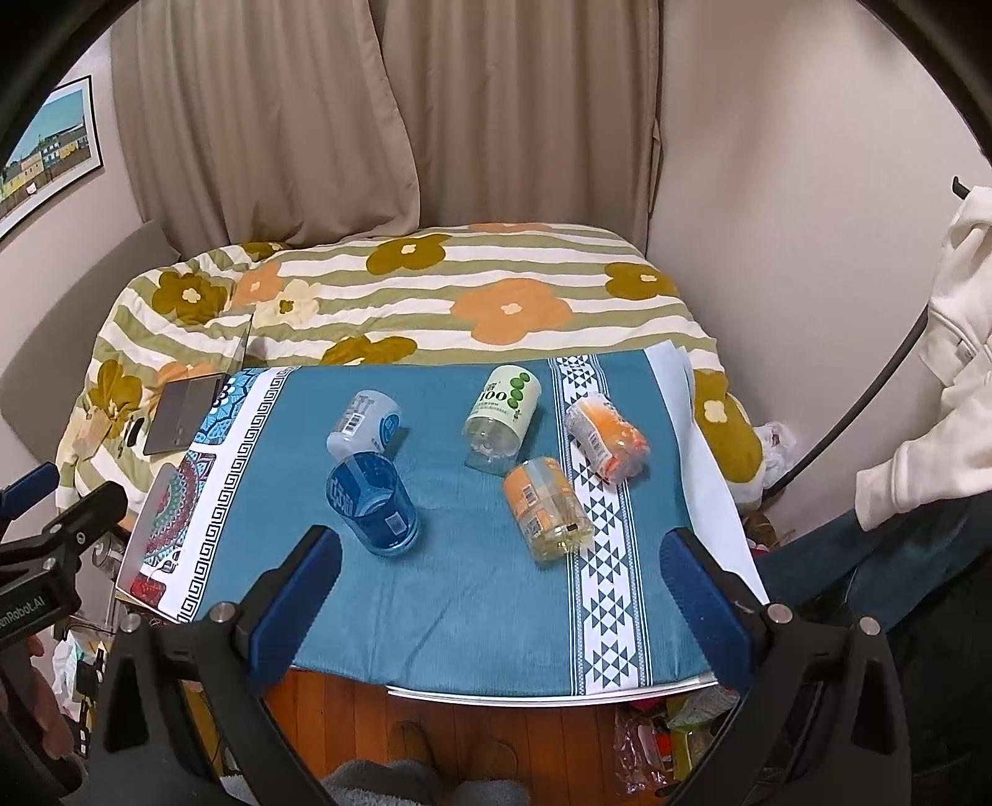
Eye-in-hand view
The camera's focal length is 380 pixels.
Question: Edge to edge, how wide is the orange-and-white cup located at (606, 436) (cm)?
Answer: 5.6 cm

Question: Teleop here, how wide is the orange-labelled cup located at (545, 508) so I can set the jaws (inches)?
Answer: 2.2 in

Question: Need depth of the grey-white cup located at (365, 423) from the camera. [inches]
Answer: 15.0 in

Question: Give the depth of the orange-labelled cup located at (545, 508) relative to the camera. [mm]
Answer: 314 mm

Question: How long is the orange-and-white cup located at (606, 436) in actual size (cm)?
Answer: 9.9 cm

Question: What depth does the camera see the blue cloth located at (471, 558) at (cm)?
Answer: 34.3 cm

